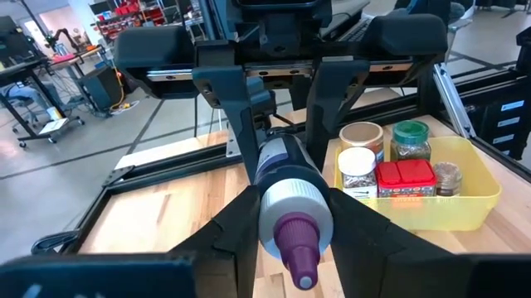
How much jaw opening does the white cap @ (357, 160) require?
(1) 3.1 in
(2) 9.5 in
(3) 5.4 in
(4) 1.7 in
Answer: (4)
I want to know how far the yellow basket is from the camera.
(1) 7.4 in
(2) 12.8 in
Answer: (2)
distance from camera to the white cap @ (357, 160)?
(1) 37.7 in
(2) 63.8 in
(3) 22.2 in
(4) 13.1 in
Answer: (4)
